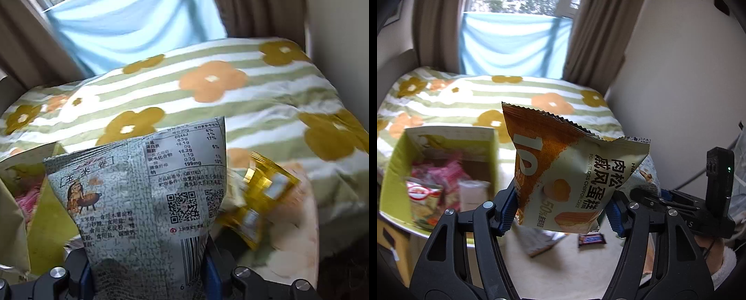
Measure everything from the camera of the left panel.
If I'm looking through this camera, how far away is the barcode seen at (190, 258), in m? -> The depth is 0.085 meters.
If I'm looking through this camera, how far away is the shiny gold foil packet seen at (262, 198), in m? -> The depth is 0.266 meters.
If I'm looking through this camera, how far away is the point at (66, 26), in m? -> The depth is 1.157 meters.
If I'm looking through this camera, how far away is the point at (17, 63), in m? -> The depth is 1.130 meters.
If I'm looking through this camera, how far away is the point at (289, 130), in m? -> The depth is 0.545 meters.
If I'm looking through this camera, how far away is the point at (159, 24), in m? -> The depth is 1.222 meters.
